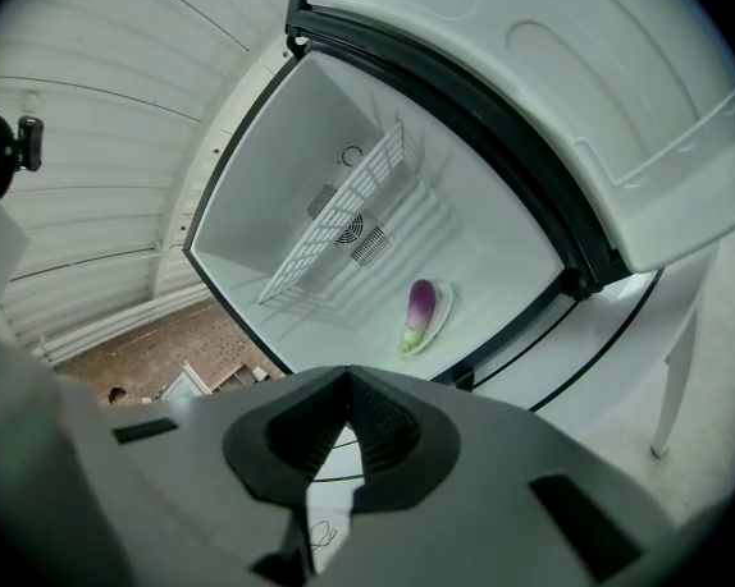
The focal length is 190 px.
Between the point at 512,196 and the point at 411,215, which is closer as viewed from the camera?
the point at 512,196

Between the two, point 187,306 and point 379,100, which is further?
point 187,306

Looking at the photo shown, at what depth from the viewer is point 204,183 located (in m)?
1.484

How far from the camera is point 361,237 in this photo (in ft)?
1.341

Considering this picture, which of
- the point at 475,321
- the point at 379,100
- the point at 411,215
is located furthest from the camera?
the point at 411,215

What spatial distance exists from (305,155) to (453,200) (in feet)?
0.921

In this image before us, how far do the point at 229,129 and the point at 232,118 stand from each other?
0.127m

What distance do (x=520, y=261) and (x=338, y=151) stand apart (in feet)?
1.298

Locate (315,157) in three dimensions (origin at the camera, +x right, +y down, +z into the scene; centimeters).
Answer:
(-10.0, -26.8, 32.1)

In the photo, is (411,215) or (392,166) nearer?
(392,166)

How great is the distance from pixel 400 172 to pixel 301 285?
32.8 cm

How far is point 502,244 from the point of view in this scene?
0.898ft

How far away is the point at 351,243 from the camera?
416 mm

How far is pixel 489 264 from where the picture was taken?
313 mm

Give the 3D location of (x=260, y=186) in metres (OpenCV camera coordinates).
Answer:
(-0.187, -0.187, 0.279)

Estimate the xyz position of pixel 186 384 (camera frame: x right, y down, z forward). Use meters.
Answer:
(-1.505, 0.815, 1.180)

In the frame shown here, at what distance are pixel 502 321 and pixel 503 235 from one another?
128 mm

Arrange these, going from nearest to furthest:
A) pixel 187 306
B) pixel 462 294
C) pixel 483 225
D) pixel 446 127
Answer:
pixel 446 127 < pixel 483 225 < pixel 462 294 < pixel 187 306

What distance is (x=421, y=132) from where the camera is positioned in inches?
7.10

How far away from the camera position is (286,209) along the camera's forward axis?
0.379 meters

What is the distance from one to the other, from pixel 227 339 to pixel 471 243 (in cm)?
344.2

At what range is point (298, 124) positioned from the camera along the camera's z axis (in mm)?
229

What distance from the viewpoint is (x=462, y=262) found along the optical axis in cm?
38.2
